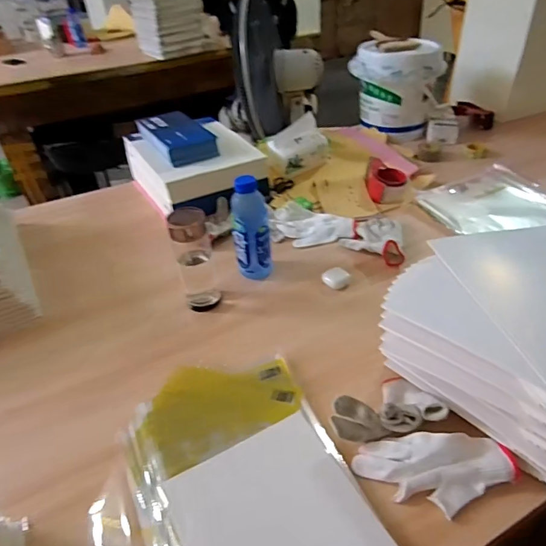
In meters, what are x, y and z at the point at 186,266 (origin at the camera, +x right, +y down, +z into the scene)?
(-0.153, -0.010, 0.806)

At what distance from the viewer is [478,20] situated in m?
1.451

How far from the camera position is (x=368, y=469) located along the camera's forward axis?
0.558m

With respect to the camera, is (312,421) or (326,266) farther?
(326,266)

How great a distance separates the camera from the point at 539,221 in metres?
0.962

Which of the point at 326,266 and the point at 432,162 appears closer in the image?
the point at 326,266

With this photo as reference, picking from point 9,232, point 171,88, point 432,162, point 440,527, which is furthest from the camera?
point 171,88

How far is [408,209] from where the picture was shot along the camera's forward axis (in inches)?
41.69

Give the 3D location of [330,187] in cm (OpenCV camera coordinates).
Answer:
(14.8, -21.6, 114.4)

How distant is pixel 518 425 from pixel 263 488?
12.44 inches

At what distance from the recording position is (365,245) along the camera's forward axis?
0.932 m

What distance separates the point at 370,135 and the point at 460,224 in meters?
0.557

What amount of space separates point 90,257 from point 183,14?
192.8 centimetres

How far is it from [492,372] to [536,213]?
65.1 centimetres

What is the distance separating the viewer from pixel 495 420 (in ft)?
1.745

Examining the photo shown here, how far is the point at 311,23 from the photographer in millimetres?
2543

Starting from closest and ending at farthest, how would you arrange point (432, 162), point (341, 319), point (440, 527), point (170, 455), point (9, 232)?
point (440, 527), point (170, 455), point (341, 319), point (9, 232), point (432, 162)

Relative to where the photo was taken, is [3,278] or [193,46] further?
[193,46]

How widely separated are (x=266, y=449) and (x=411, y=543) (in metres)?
0.204

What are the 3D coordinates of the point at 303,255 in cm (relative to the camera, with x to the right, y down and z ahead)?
(6.6, -3.6, 93.6)

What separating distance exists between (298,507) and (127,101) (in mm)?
2305

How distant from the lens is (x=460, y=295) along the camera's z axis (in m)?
0.542

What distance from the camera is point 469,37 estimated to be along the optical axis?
58.72 inches
